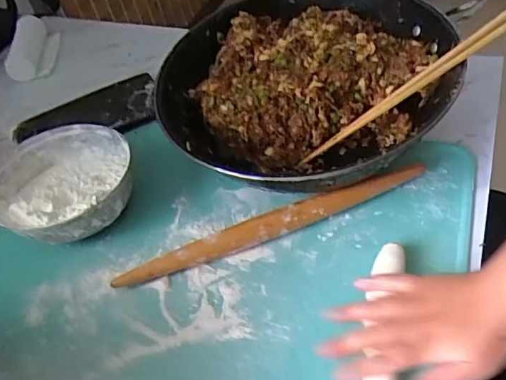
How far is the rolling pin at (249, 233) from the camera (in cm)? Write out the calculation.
Edge pixels: (110, 284), (424, 171)
Actual span ≈ 33.0 cm
Apparent span = √((424 − 110)² + (284 − 171)²) = 334 px
Focal length ≈ 470 px
Depth = focal length × actual span / apparent span = 470 × 33.0 / 334 = 46.4 cm
